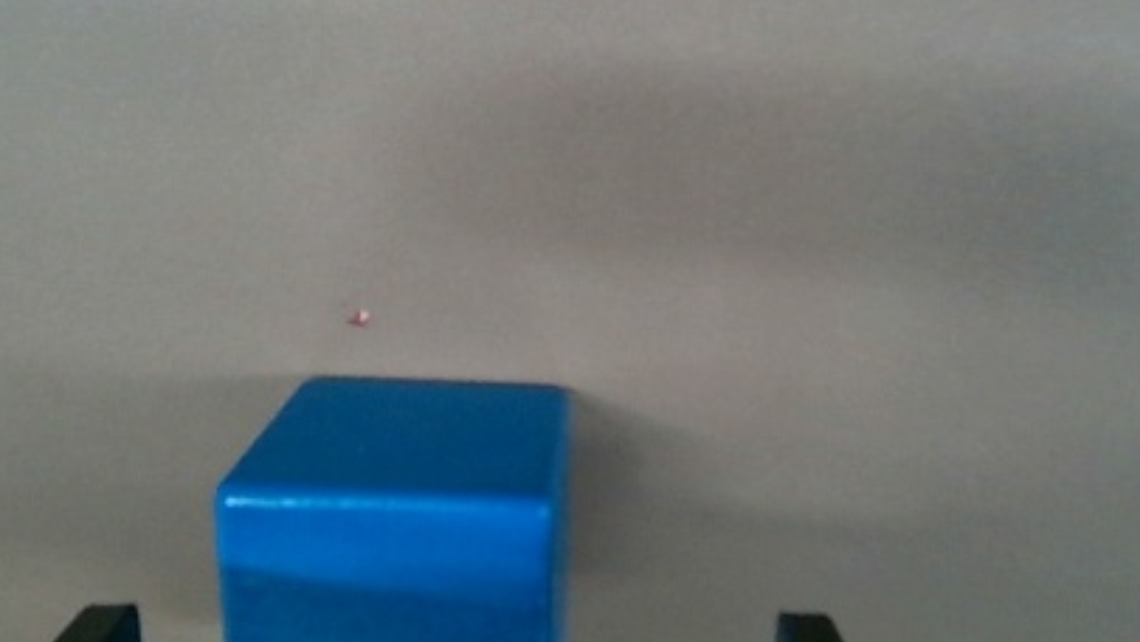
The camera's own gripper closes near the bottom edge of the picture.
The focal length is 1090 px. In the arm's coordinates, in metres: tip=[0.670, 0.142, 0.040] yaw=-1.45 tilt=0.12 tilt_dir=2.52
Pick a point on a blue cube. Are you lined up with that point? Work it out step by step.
Blue cube: at (392, 623)
Spot straight below the gripper: (470, 640)
Offset right in the picture ≈ -0.010 m
Offset up in the picture ≈ 0.006 m
Picture right, in the arm's axes = (cos(yaw), sin(yaw)) = (cos(-1.45), sin(-1.45)) = (0.121, -0.993)
Picture up, in the arm's axes = (-sin(yaw), cos(yaw)) = (0.993, 0.121)
Move = offset right × picture right + offset up × picture up = -0.010 × (0.121, -0.993) + 0.006 × (0.993, 0.121) = (0.005, 0.011) m
Goal = tip + move = (0.670, 0.142) + (0.005, 0.011) = (0.675, 0.153) m
Length of the move = √(0.005² + 0.011²) = 0.012 m
Lined up (within 0.02 m)? 0.012 < 0.02, so yes
